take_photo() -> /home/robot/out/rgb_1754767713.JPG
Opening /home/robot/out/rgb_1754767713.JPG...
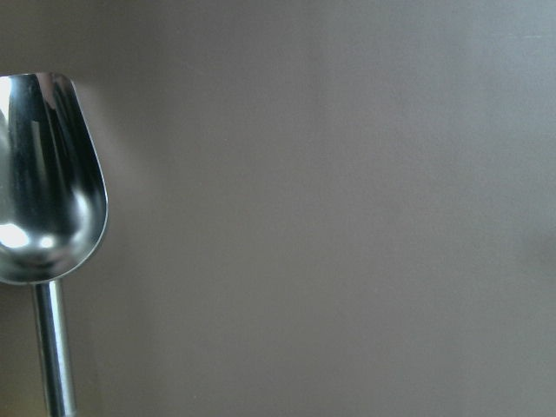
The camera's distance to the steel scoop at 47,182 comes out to 277 millimetres.
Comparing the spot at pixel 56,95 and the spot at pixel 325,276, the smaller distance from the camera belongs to the spot at pixel 56,95.
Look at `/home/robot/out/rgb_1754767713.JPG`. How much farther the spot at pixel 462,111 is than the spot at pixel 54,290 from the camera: 62 millimetres.
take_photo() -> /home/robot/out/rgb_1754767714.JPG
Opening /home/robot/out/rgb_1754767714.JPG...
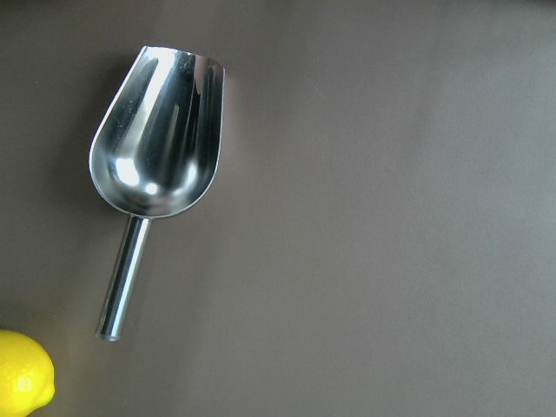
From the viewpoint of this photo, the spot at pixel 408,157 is 348 millimetres away.
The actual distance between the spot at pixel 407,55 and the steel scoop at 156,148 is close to 226 millimetres.
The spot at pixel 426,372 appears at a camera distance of 353 millimetres.
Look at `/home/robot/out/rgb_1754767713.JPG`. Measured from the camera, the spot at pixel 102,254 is 307 millimetres away.
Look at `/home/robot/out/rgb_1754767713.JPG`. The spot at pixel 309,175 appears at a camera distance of 319 millimetres.
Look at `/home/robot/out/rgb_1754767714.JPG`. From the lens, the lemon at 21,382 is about 306 millimetres away.
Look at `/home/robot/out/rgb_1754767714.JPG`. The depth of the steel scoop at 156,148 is 326 millimetres.
